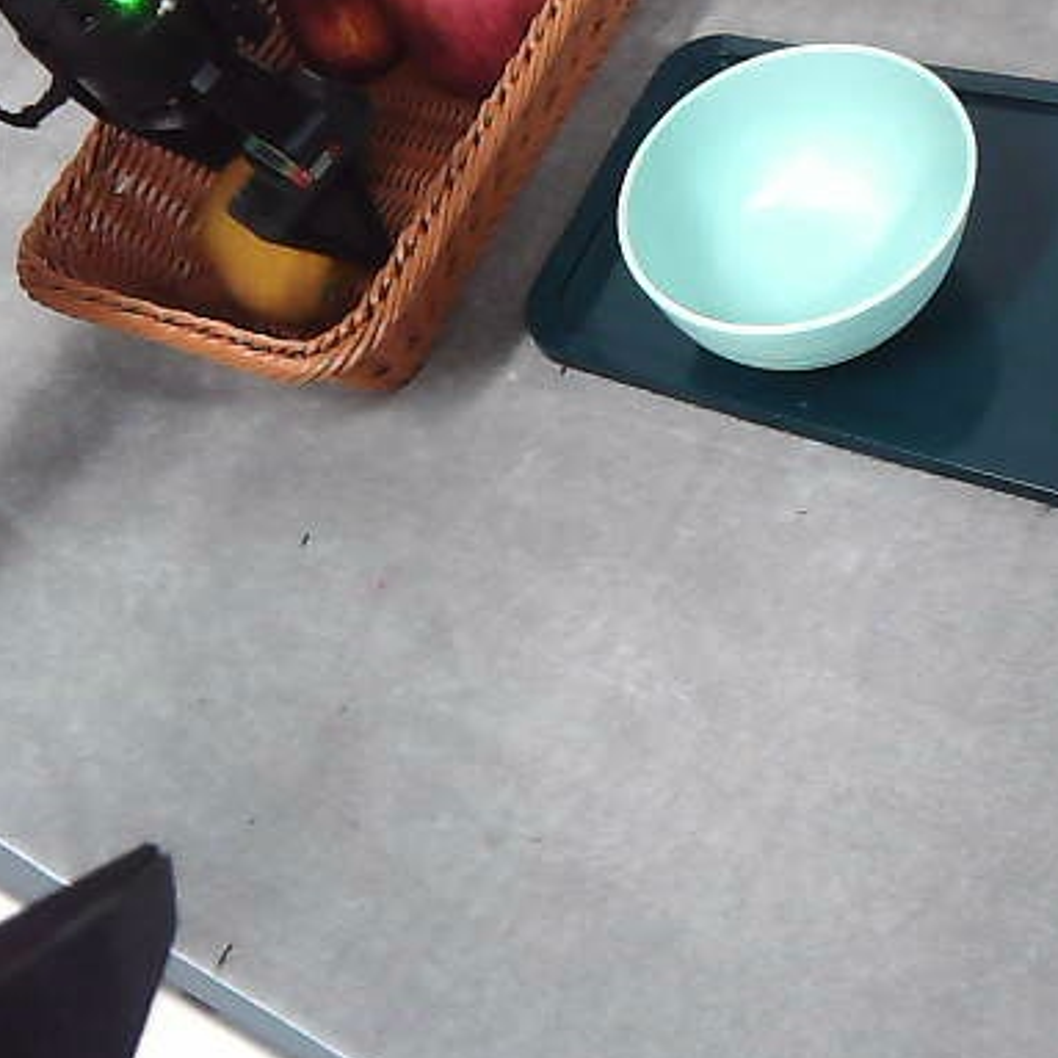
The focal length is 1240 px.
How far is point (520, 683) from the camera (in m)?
0.439
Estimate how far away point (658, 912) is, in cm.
39.1
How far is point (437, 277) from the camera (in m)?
0.488
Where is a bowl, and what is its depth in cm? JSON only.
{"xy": [794, 200], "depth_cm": 47.1}
